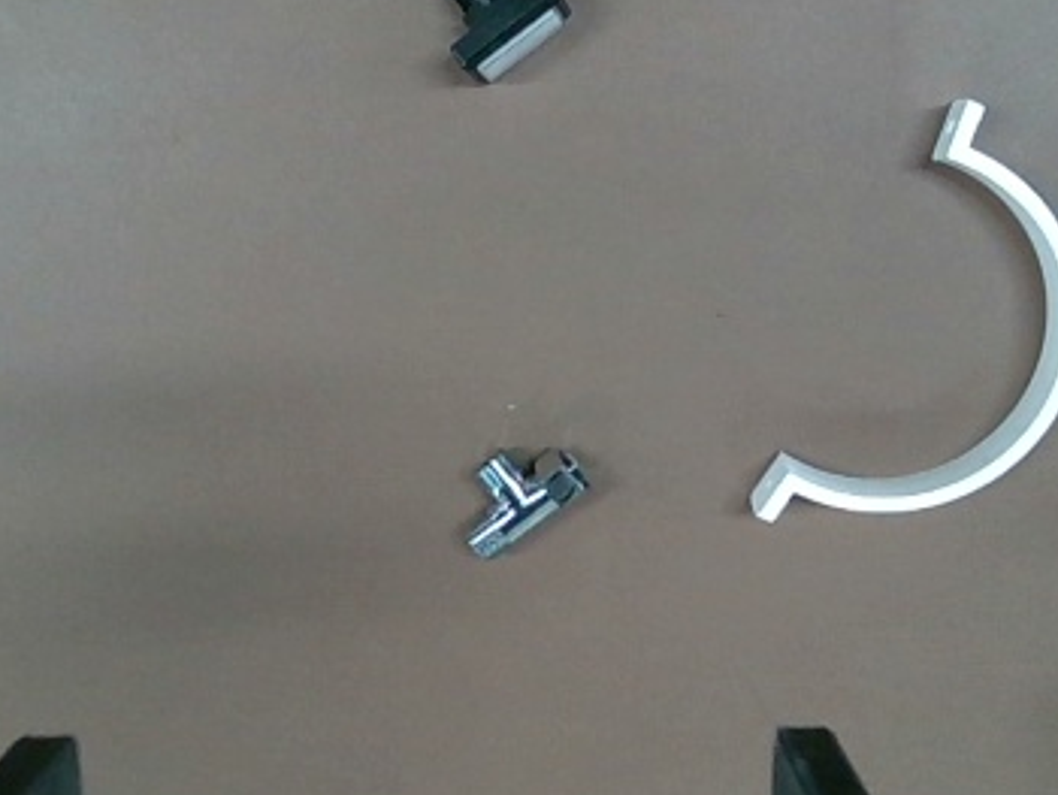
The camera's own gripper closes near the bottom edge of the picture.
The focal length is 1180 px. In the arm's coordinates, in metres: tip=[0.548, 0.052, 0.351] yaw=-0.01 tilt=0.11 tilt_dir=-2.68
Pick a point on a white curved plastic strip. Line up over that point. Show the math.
White curved plastic strip: pixel (790, 482)
Spot straight below the gripper: (564, 345)
Gap right in the image ≈ 0.097 m
Gap up in the image ≈ -0.055 m
Image right, in the arm's axes = (cos(yaw), sin(yaw)) = (cos(-0.01), sin(-0.01)) = (1.000, -0.010)
Image up, in the arm's axes = (-sin(yaw), cos(yaw)) = (0.010, 1.000)
Move = gap right × image right + gap up × image up = 0.097 × (1.000, -0.010) + (-0.055) × (0.010, 1.000) = (0.096, -0.056) m
Target = tip + move = (0.548, 0.052) + (0.096, -0.056) = (0.644, -0.004) m
Distance to move = √(0.096² + (-0.056)²) = 0.111 m
Lined up already (within 0.02 m)? 0.111 ≥ 0.02, so no
